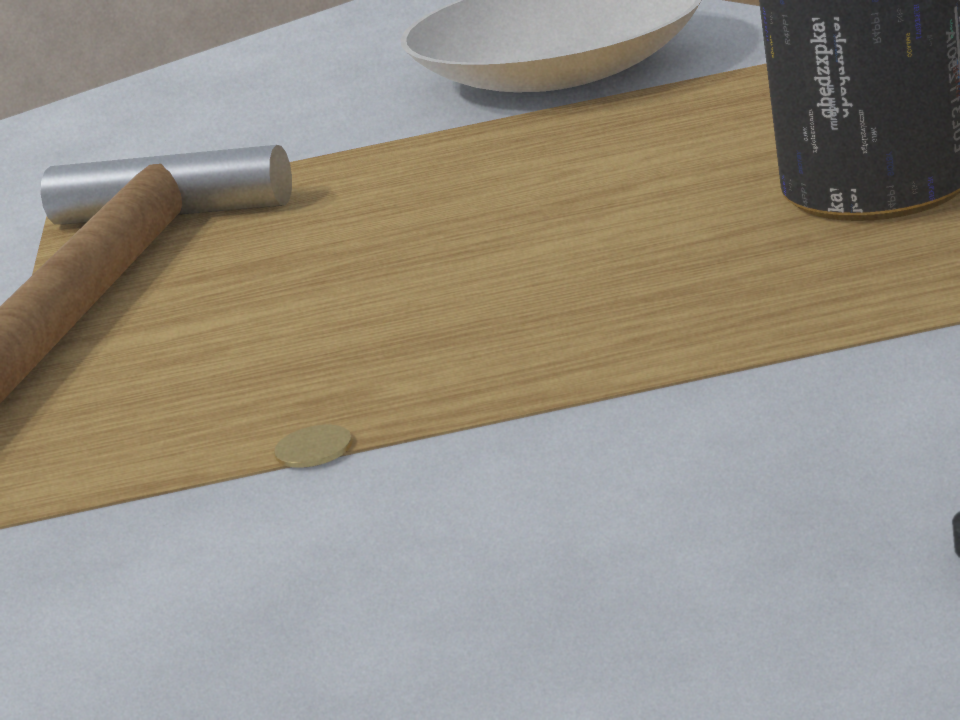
Is the separation between the hammer @ (122,232) and the camera under 0.4 m?
Answer: no
Is the separation between the bowl @ (542,37) and the camera under 0.4 m?
Answer: no
Is the separation between point (750,0) and the camera under 1.6 m?
Answer: no
Is the separation between point (543,82) and the camera under 0.7 m?
Answer: no
Is the separation between the coin @ (313,446) and the camera under 0.36 m?
Answer: no
Is the separation between point (754,113) and the camera under 1.4 m?
Answer: yes
